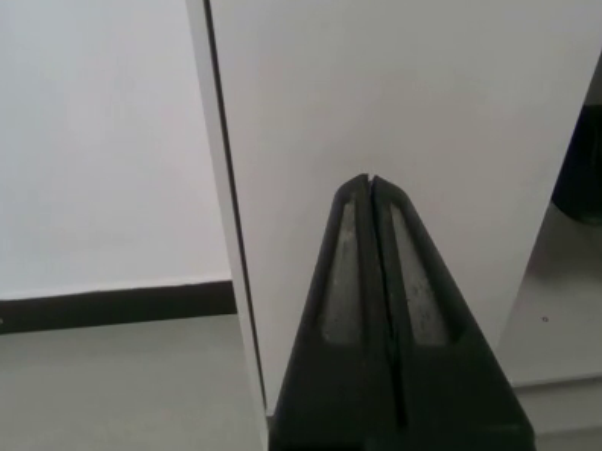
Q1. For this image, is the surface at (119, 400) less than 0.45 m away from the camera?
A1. No.

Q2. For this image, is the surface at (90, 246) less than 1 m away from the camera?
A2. Yes.

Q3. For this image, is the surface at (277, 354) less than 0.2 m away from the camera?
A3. No.

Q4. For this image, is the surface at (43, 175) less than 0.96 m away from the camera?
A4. Yes.

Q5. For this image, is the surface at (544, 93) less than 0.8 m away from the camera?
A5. Yes.

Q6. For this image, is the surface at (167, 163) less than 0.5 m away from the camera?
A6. No.

